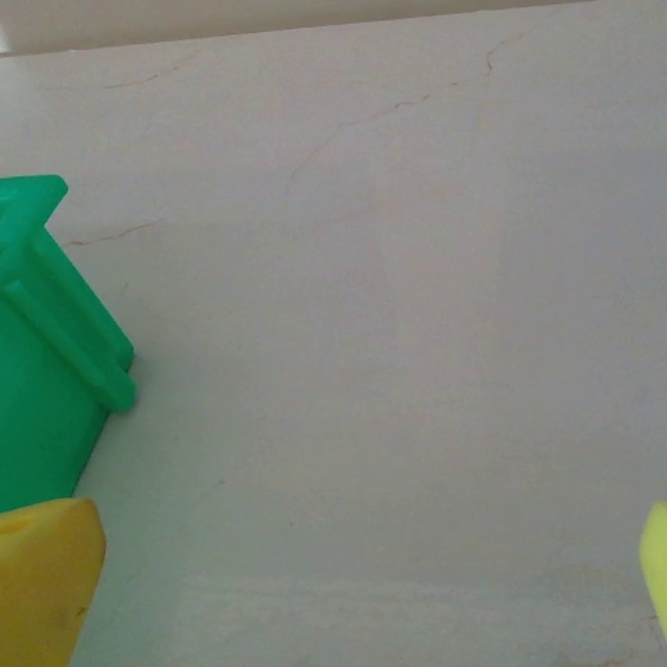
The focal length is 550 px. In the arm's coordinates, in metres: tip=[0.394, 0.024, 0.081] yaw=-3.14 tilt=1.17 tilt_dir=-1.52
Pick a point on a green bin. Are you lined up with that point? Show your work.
Green bin: pixel (25, 355)
Spot straight below the gripper: (401, 620)
Error right in the image: about -0.101 m
Error up in the image: about 0.059 m
Image right, in the arm's axes = (cos(yaw), sin(yaw)) = (cos(-3.14), sin(-3.14)) = (-1.000, -0.002)
Image up, in the arm's axes = (-sin(yaw), cos(yaw)) = (0.002, -1.000)
Move = error right * image right + error up * image up = -0.101 * (-1.000, -0.002) + 0.059 * (0.002, -1.000) = (0.101, -0.059) m
Goal = tip + move = (0.394, 0.024) + (0.101, -0.059) = (0.495, -0.035) m
Distance to move = sqrt(0.101^2 + (-0.059)^2) = 0.117 m
Lined up (within 0.02 m)? 0.117 >= 0.02, so no
